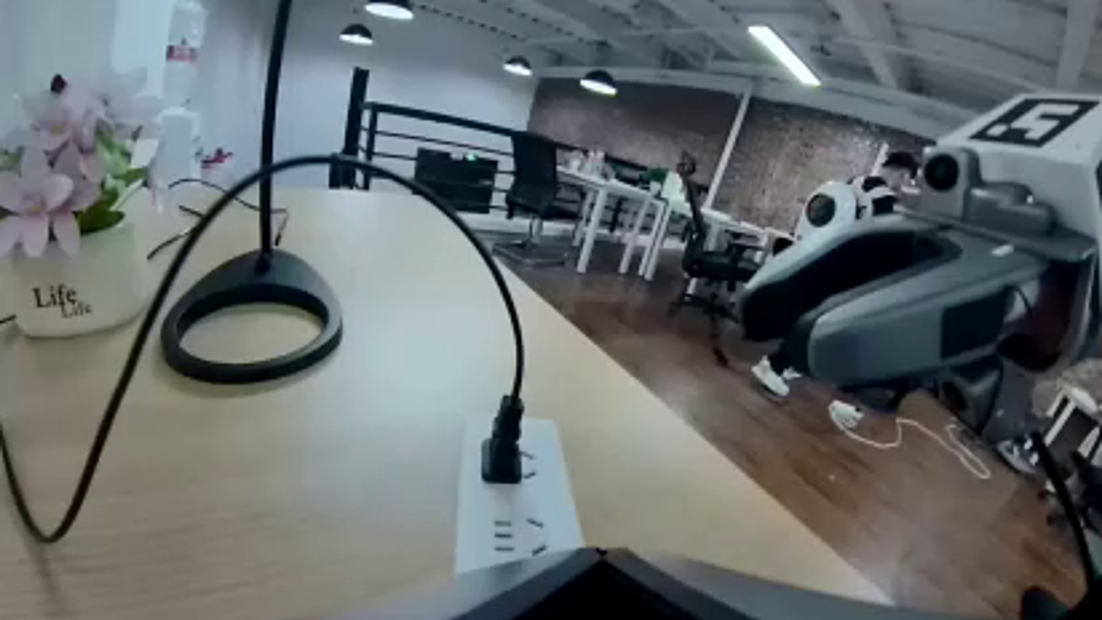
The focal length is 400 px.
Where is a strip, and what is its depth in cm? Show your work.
Pixel: (517, 514)
Edges: (458, 494), (571, 494)
Apparent size = 571 - 458 = 113 px
True size: about 5.5 cm
Distance from the camera = focal length * true size / apparent size = 400 * 5.5 / 113 = 19.5 cm
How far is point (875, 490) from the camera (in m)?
1.559
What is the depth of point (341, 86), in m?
3.868
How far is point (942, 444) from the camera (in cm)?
212.2
